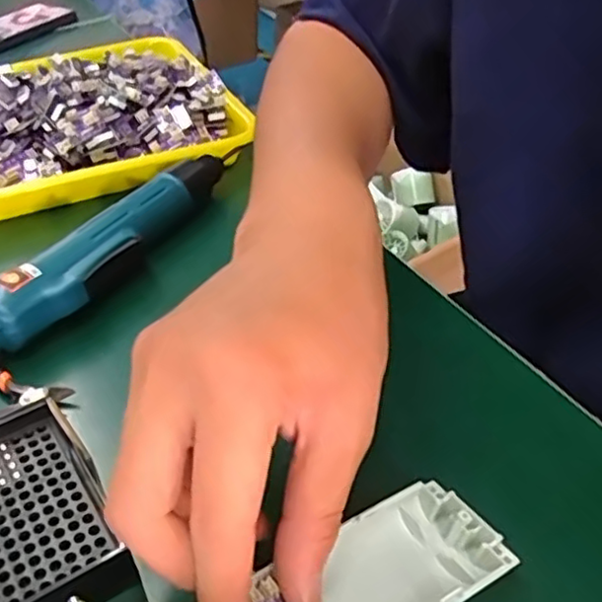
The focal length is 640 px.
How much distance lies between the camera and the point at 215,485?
0.176 m

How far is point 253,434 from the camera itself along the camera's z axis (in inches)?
7.06

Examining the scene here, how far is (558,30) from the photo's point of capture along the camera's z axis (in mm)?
292

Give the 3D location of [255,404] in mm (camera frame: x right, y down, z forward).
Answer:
(-14, 29, 178)

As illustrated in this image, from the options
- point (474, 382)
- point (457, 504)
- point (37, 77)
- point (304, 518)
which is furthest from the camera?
point (37, 77)

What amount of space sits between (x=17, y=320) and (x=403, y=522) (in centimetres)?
20.4

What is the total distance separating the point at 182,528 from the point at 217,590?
0.020 meters

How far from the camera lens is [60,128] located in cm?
45.8

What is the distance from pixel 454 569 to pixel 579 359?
0.154m

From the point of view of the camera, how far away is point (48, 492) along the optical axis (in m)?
0.243

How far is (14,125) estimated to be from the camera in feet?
1.509

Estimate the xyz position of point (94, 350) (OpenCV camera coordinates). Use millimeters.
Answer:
(-118, 29, 348)

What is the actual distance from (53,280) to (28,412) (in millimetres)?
82

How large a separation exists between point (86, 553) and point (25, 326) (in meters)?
0.133

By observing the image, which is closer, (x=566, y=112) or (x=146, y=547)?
(x=146, y=547)

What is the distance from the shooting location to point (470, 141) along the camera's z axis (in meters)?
0.346

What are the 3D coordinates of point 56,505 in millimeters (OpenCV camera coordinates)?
(-98, 83, 239)

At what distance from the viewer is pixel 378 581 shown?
231mm

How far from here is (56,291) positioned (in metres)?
0.318

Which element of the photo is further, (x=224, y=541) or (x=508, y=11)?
(x=508, y=11)

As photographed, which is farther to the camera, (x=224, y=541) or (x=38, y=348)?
(x=38, y=348)

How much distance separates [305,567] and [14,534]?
11.5 cm

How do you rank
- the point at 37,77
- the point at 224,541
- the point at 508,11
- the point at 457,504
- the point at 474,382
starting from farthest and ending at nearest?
the point at 37,77 → the point at 474,382 → the point at 508,11 → the point at 457,504 → the point at 224,541
